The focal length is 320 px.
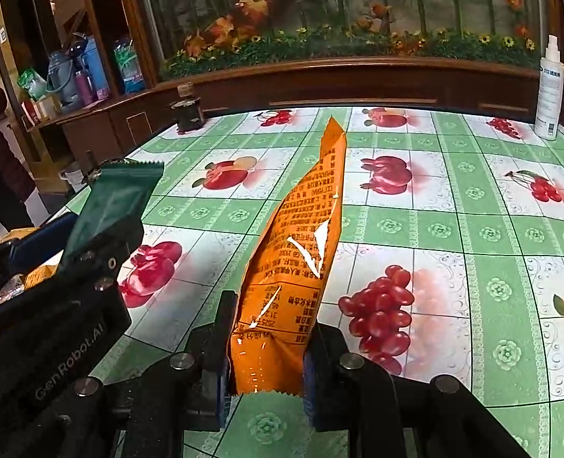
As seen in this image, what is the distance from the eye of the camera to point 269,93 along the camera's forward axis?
120.9cm

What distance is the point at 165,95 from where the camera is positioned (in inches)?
52.18

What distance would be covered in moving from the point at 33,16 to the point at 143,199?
239.3 cm

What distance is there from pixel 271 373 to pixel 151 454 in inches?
1.64

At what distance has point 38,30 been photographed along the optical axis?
1351 millimetres

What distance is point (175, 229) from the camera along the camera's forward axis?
1.095ft

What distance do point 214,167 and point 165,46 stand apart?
120.2 cm

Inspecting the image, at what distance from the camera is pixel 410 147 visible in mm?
403

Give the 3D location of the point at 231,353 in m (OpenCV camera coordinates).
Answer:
(-0.014, 0.035, 0.083)

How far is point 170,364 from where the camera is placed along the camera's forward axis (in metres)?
0.075

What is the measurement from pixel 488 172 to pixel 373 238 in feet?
0.648

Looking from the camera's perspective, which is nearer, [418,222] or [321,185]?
[321,185]

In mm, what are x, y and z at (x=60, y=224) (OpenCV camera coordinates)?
(-129, -2, 153)

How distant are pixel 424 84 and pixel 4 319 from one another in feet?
4.186

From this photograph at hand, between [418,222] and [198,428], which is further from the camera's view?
[418,222]

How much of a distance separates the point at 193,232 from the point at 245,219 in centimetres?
5.6

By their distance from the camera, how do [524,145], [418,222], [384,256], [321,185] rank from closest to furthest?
[321,185] < [384,256] < [418,222] < [524,145]

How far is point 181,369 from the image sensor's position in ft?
0.240

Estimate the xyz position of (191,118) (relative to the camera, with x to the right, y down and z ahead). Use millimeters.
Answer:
(-178, -219, 583)

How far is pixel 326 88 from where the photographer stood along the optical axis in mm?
1140

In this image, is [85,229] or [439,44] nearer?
[85,229]

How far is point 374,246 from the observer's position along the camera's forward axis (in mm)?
269

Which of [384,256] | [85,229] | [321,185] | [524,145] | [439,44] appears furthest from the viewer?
[439,44]
